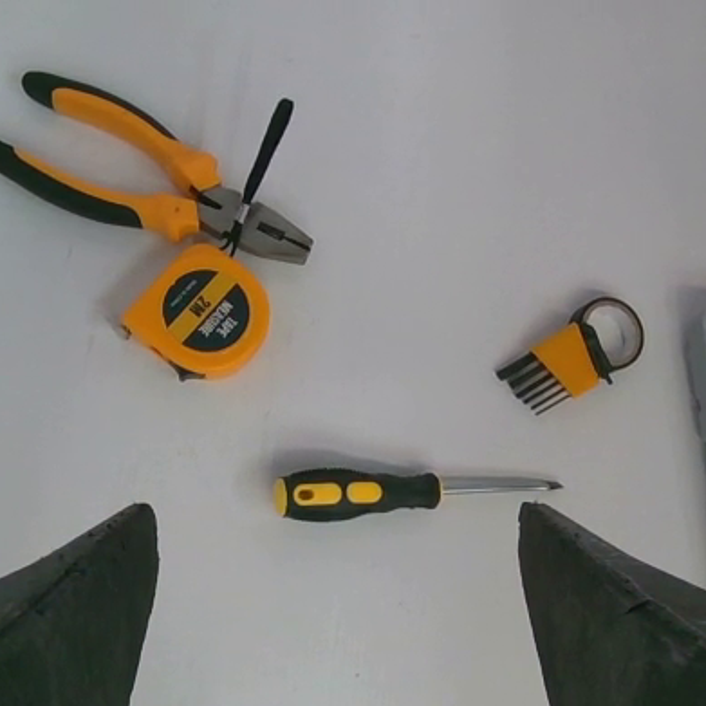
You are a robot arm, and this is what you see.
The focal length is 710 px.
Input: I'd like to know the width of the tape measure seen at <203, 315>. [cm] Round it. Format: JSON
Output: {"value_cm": 6}
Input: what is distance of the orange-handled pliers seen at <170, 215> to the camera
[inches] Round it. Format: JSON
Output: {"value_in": 13}
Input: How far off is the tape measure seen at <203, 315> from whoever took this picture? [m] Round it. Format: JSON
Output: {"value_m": 0.33}
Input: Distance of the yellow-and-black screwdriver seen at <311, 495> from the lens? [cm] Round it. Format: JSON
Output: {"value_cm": 33}
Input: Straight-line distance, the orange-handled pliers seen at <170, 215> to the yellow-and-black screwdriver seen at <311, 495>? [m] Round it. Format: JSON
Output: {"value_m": 0.15}
